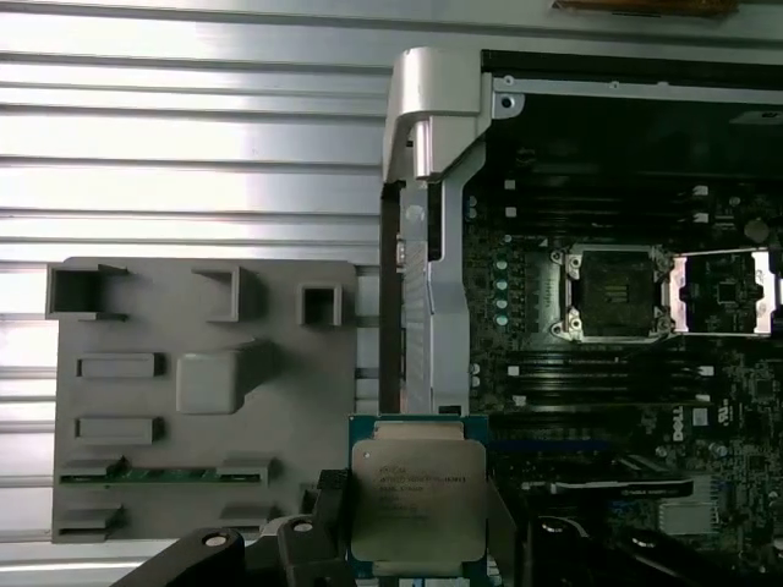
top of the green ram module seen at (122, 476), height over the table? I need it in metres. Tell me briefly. Its top is 0.023 m up.
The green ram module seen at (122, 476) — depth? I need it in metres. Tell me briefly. I'd estimate 0.339 m.
